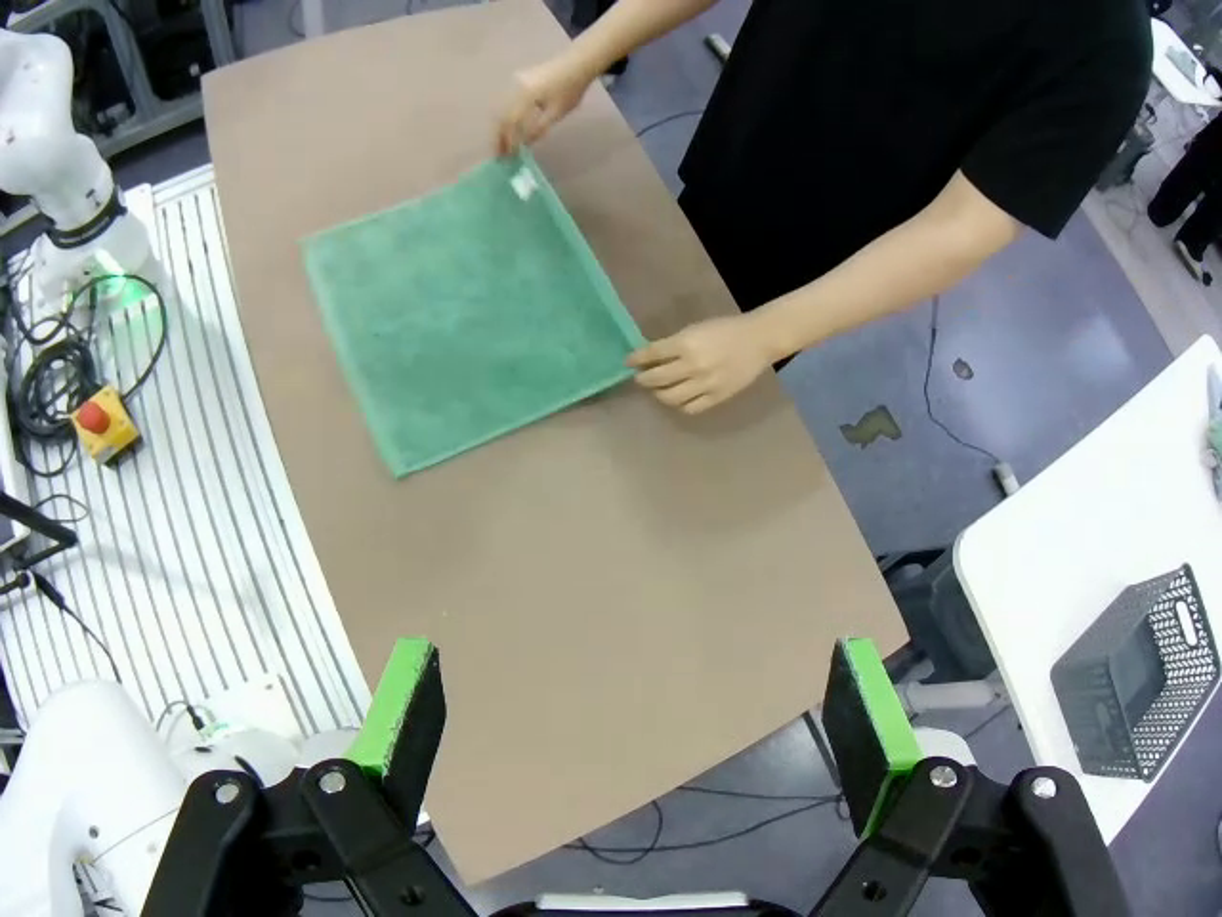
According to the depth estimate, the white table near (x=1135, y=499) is 982 mm from the camera.
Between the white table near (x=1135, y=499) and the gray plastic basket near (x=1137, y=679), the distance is 318 mm.
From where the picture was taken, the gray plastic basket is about 885 mm away.
